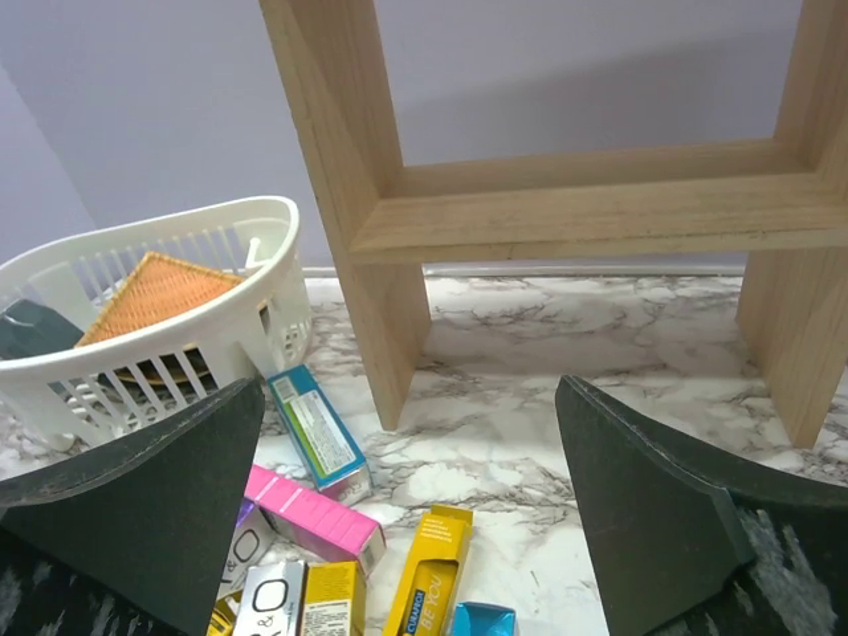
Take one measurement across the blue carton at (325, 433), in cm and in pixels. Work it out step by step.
Physical size: about 5.0 cm
Edges: (296, 448), (344, 424)
Apparent size = sqrt((344 - 296)^2 + (448 - 424)^2) = 54 px
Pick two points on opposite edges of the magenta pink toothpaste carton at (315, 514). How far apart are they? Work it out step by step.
Physical size: about 4.6 cm
Edges: (301, 545), (324, 497)
Apparent size = sqrt((324 - 301)^2 + (545 - 497)^2) = 53 px
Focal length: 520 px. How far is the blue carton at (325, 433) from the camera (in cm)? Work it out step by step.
Depth = focal length * physical size / apparent size = 520 * 5.0 / 54 = 48.1 cm
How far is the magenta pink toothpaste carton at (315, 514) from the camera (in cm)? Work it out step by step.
Depth = focal length * physical size / apparent size = 520 * 4.6 / 53 = 45.1 cm
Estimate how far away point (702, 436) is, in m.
0.48
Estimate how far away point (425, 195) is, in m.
0.50
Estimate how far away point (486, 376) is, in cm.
59.7
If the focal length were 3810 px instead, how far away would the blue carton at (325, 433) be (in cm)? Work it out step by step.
Depth = focal length * physical size / apparent size = 3810 * 5.0 / 54 = 352.8 cm
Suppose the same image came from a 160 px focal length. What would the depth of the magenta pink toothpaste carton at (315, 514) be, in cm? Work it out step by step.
Depth = focal length * physical size / apparent size = 160 * 4.6 / 53 = 13.9 cm
